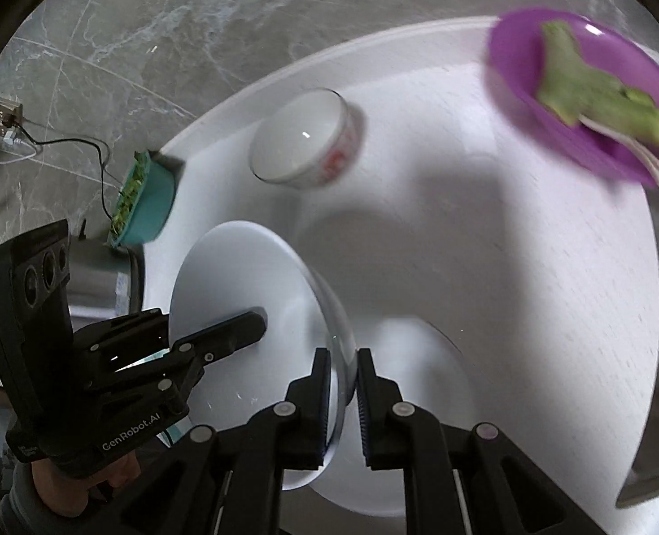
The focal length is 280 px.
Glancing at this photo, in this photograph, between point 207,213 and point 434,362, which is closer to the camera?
point 434,362

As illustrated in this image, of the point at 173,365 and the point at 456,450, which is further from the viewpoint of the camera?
the point at 173,365

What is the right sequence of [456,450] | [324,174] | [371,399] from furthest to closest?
[324,174] → [371,399] → [456,450]

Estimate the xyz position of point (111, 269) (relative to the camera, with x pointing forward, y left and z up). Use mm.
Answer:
(436, 452, 4)

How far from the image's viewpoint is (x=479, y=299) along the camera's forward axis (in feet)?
0.59

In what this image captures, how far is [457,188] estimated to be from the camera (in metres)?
0.20

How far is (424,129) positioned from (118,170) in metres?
0.68

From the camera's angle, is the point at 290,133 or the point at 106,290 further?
the point at 106,290

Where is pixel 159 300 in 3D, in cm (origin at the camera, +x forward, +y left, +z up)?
(41.9, 30.2, -5.4)

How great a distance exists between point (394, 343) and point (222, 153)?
1.282 feet

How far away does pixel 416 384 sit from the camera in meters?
0.19

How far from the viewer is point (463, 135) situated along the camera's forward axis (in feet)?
0.69

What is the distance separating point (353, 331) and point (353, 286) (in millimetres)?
38

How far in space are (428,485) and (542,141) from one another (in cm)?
26.2

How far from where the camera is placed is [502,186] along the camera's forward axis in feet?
0.61

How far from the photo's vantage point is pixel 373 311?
22.0cm

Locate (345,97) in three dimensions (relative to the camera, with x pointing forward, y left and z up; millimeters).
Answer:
(292, -17, 210)

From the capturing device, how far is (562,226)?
153 mm

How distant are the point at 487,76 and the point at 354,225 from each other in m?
0.23

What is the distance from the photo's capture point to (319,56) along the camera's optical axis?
251 millimetres

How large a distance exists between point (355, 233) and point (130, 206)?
461 mm

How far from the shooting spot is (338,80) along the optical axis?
0.28m

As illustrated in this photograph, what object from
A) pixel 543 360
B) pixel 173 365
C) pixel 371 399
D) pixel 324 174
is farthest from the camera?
pixel 324 174
